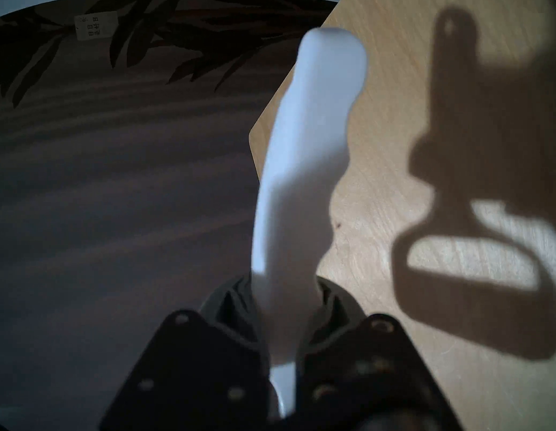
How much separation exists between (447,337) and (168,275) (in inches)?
35.61

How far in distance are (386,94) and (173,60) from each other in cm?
103.7

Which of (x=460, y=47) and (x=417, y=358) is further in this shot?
(x=460, y=47)

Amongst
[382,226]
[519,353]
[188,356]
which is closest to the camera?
[188,356]

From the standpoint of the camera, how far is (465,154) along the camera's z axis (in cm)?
12.6

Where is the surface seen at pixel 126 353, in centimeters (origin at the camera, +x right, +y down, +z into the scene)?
(-52.3, 48.1, 84.9)

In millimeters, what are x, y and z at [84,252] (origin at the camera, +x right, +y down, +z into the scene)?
(-638, 127, 805)

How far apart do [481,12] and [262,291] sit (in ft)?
0.515

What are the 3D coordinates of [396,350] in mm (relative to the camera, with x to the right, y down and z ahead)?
(32, 37, 68)

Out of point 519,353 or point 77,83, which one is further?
point 77,83

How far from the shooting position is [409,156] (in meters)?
0.160

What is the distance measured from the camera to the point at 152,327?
34.92 inches

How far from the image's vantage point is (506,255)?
0.119 metres

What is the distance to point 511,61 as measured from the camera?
0.090 m

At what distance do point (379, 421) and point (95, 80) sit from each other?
115.1cm

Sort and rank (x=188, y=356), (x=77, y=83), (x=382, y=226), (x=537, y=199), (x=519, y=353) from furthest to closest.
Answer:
(x=77, y=83) > (x=382, y=226) > (x=519, y=353) > (x=537, y=199) > (x=188, y=356)

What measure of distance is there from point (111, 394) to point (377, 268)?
3.555 ft

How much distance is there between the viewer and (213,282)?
0.973 meters

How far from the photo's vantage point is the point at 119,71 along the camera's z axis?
0.850 metres

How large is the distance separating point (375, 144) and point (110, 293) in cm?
96.2

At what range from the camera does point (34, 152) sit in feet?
2.429

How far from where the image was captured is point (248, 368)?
6.2cm

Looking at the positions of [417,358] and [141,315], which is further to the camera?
[141,315]
